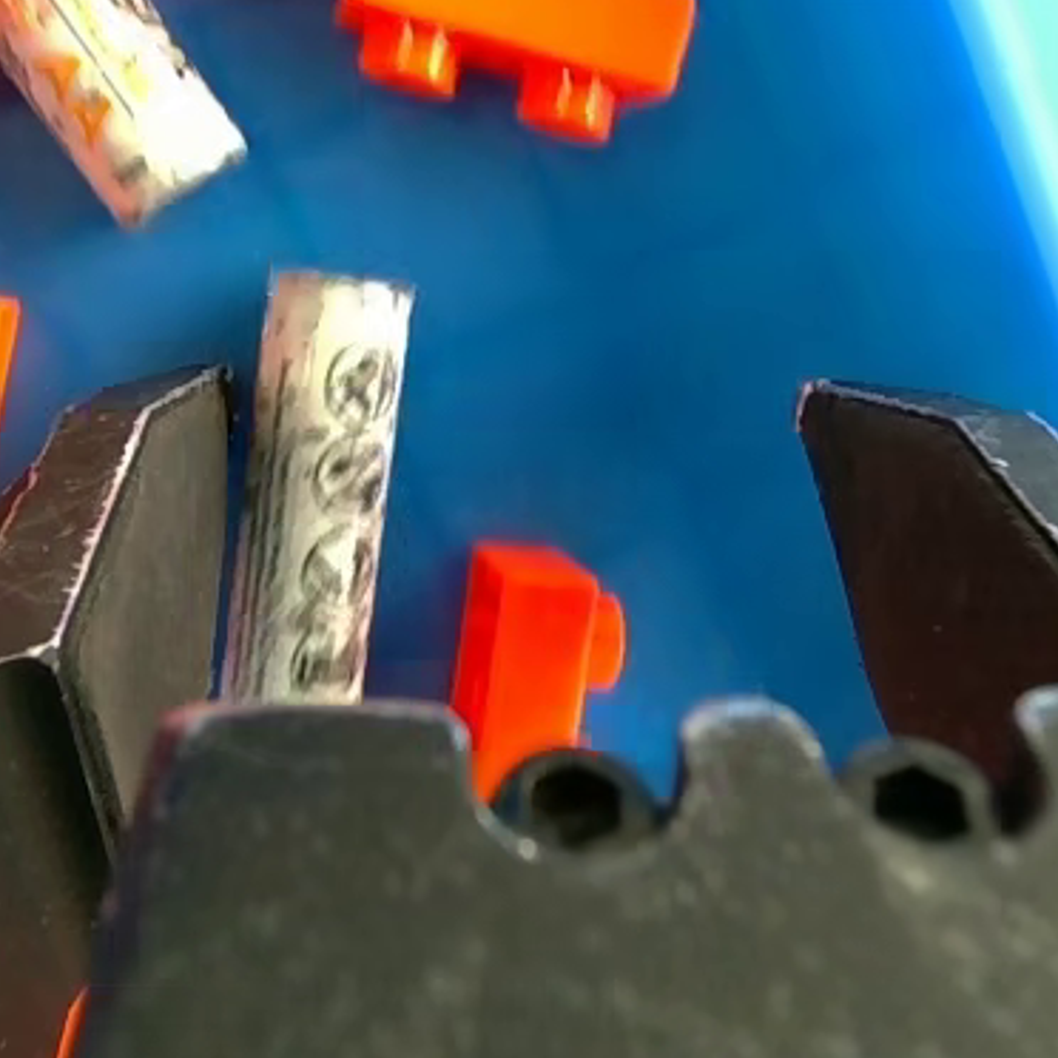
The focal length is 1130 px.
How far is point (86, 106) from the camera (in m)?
0.091
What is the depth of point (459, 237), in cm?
11.0
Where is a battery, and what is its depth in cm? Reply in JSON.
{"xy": [331, 345], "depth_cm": 10.1}
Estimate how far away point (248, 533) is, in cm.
10.3
